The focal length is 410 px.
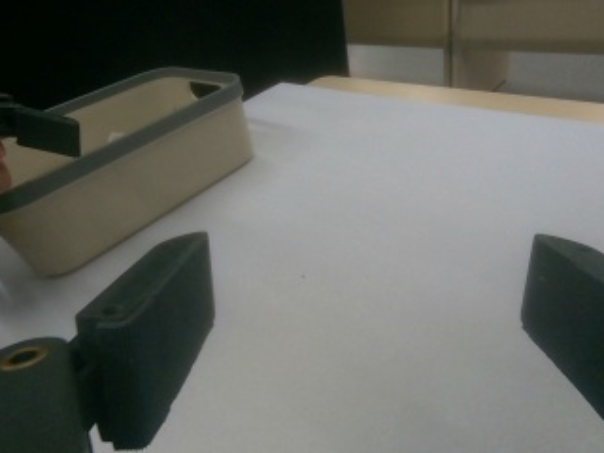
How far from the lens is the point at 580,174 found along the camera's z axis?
330mm

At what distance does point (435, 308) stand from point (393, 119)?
29.4cm

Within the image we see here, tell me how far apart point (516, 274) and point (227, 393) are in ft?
0.648

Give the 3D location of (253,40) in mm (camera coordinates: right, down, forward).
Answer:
(-137, -538, 1195)

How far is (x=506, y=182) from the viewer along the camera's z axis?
1.125 ft

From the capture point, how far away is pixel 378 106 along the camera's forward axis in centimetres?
52.5

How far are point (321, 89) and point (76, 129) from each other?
1.352ft

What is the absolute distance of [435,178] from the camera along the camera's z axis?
0.371 m

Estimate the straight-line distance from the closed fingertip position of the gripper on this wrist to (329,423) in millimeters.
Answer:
140

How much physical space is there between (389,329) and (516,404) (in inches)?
3.13

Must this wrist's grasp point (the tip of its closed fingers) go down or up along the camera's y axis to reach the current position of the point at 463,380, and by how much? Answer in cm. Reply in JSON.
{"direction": "down", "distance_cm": 7.6}

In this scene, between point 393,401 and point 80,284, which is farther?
point 80,284

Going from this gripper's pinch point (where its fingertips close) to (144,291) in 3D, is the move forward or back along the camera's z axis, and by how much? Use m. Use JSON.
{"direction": "back", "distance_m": 0.055}

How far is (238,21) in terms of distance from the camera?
1134 millimetres

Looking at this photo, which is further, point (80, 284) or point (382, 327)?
point (80, 284)

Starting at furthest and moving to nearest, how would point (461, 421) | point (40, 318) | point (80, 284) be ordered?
1. point (80, 284)
2. point (40, 318)
3. point (461, 421)

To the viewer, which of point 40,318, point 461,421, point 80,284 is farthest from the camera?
point 80,284

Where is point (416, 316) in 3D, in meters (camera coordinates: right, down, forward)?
(0.072, 0.057, 0.255)

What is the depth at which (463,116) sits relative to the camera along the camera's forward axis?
45.5 centimetres

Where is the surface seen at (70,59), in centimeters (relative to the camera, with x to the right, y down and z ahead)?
(-49.7, -36.1, 91.6)

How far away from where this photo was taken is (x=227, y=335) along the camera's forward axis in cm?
27.7

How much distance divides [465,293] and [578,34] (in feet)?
5.062

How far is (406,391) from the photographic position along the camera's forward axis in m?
0.217

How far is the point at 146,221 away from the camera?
40.4 centimetres

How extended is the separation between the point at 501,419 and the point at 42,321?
0.327 meters

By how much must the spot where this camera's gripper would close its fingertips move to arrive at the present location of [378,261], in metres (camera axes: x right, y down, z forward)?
(0.040, 0.019, 0.190)

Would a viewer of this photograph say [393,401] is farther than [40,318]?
No
